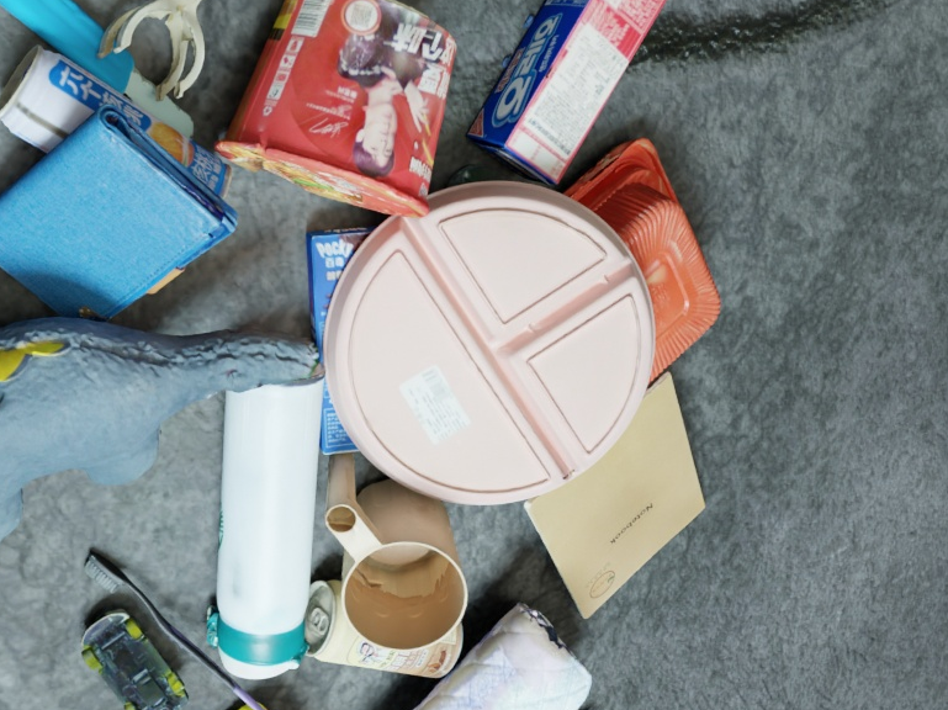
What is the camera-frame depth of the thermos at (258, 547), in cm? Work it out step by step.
Edges: (276, 385), (254, 679)
True span across the line of sight ≈ 20.3 cm
Apparent span = √((276 - 254)² + (679 - 385)²) = 295 px
Focal length ≈ 1130 px
Depth = focal length · true span / apparent span = 1130 · 20.3 / 295 = 77.8 cm
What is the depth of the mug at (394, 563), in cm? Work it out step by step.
Edges: (352, 454), (393, 649)
True span across the line of sight ≈ 13.9 cm
Apparent span = √((393 - 352)² + (649 - 454)²) = 199 px
Depth = focal length · true span / apparent span = 1130 · 13.9 / 199 = 78.9 cm
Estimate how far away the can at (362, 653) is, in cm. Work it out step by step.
Edges: (307, 618), (463, 642)
True span across the line of sight ≈ 11.8 cm
Apparent span = √((463 - 307)² + (642 - 618)²) = 158 px
Depth = focal length · true span / apparent span = 1130 · 11.8 / 158 = 84.4 cm
